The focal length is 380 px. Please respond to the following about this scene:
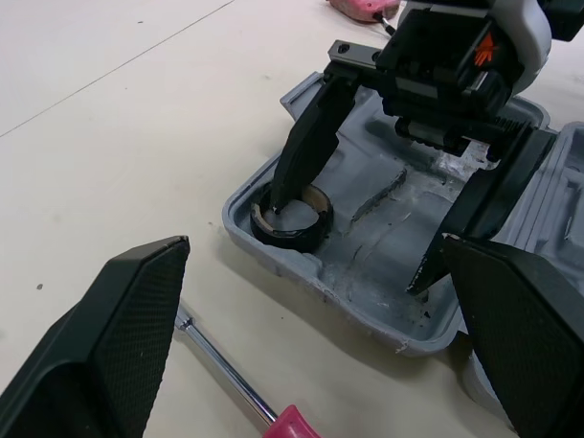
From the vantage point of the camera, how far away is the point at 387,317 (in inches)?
6.69

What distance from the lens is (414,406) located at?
15.7cm

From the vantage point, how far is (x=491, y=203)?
0.448 feet

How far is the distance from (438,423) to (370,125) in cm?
17.3

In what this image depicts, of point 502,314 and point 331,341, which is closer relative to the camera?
point 502,314

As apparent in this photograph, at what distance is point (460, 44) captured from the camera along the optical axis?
132 mm

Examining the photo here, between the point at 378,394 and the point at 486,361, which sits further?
the point at 378,394

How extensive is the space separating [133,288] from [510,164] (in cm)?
13.5

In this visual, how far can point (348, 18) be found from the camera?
0.382 metres

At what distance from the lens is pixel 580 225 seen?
0.194 m

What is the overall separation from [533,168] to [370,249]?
83 millimetres

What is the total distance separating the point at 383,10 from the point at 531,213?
256 millimetres

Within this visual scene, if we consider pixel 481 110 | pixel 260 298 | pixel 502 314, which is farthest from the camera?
pixel 260 298

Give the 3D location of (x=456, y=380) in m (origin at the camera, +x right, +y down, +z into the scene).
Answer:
(0.072, 0.071, 0.165)

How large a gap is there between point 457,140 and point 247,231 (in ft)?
0.358

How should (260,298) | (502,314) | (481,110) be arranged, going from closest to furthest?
(502,314) < (481,110) < (260,298)

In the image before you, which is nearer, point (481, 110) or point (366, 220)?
point (481, 110)

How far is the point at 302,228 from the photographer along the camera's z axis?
7.73 inches

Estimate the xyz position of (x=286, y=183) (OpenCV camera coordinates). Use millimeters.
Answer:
(-3, -18, 186)

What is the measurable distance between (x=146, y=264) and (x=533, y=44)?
15.3 cm

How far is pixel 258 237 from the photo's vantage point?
189 millimetres

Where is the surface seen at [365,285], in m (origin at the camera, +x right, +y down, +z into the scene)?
(0.035, 0.032, 0.181)

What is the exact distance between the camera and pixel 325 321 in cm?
18.2
